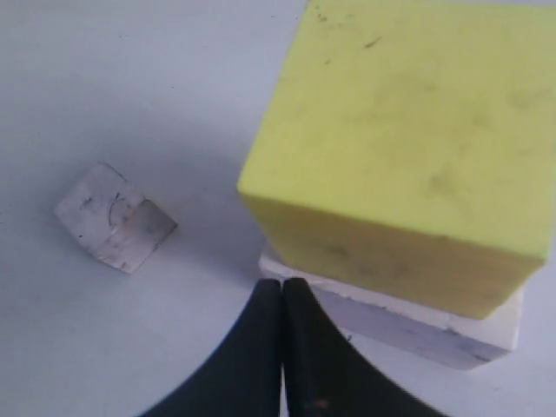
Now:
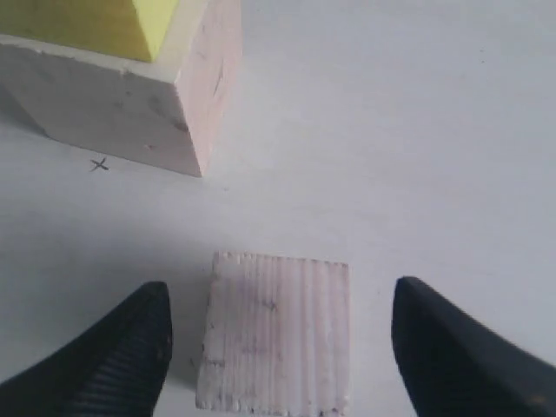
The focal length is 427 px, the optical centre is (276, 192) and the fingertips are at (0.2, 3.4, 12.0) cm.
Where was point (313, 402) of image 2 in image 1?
out of view
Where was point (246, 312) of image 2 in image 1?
out of view
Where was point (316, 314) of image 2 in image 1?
out of view
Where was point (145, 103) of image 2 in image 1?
[452, 343]
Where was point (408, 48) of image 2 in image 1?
out of view
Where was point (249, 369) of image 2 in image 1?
out of view
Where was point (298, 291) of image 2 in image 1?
out of view
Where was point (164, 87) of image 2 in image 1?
[493, 348]
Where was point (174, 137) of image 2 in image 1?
[463, 357]
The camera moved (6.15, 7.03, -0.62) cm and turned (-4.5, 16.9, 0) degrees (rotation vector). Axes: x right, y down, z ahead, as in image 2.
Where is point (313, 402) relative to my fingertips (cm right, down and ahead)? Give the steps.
In image 1: out of view, so can't triangulate
Depth by eye ≈ 13.9 cm
Right of the camera = (x − centre x) × depth ÷ focal length = (313 − 276) × 13.9 ÷ 427 = 1.2 cm
Down from the camera = (y − centre y) × depth ÷ focal length = (402 − 192) × 13.9 ÷ 427 = 6.8 cm
Offset = (right, down, depth) − fingertips = (1.2, 6.8, 13.9) − (0.2, 3.4, 12.0) = (1.0, 3.4, 1.9) cm
Would the fingertips close on that exact spot? no
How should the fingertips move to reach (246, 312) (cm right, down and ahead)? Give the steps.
In image 1: out of view, so can't triangulate
Depth by eye ≈ 14.8 cm
Right of the camera = (x − centre x) × depth ÷ focal length = (246 − 276) × 14.8 ÷ 427 = -1.0 cm
Down from the camera = (y − centre y) × depth ÷ focal length = (312 − 192) × 14.8 ÷ 427 = 4.2 cm
Offset = (right, down, depth) − fingertips = (-1.0, 4.2, 14.8) − (0.2, 3.4, 12.0) = (-1.2, 0.8, 2.8) cm
Would the fingertips close on that exact spot? no
